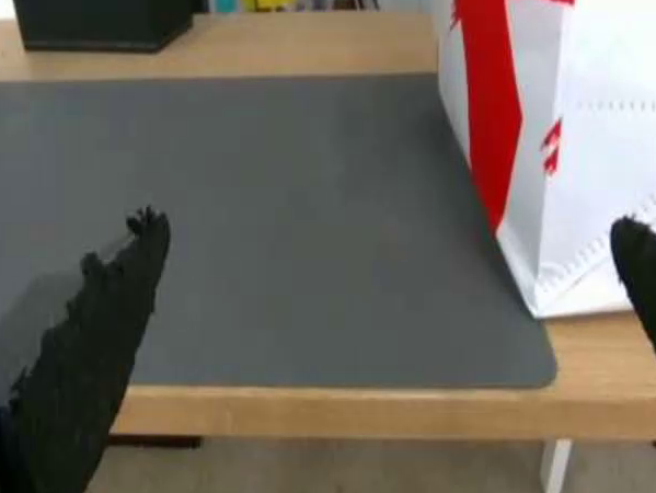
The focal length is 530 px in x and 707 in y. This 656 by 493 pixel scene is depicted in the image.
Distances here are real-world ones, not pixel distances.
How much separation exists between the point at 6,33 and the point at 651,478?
56.69 inches

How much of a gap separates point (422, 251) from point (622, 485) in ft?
3.580

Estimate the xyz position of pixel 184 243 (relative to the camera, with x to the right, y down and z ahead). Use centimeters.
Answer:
(-10.2, -0.2, 38.7)

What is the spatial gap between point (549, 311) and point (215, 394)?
19.4 cm

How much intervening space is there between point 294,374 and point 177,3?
1.912ft

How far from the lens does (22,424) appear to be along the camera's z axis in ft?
0.240

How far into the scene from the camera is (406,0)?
2911mm

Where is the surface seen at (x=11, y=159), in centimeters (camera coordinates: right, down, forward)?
(-28.6, -5.9, 48.9)

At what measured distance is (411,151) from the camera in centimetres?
47.1

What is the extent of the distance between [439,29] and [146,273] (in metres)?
0.309

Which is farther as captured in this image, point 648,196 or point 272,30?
point 272,30

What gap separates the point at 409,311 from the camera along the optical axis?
1.078ft

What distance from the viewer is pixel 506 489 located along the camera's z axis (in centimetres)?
118.3

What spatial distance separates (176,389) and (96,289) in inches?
8.42

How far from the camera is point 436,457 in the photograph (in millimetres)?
1232

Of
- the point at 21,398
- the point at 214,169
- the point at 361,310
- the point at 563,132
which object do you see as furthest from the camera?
the point at 214,169

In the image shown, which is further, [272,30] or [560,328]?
[272,30]

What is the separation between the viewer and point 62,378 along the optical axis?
82mm

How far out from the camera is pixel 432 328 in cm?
31.9

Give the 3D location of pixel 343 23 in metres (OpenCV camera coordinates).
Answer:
(0.024, -0.247, 0.780)

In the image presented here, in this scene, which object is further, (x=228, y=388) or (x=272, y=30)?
(x=272, y=30)

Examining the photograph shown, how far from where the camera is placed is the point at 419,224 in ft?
1.290

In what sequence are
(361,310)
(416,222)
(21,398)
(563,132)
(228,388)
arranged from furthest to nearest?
(416,222) > (361,310) > (228,388) > (563,132) > (21,398)
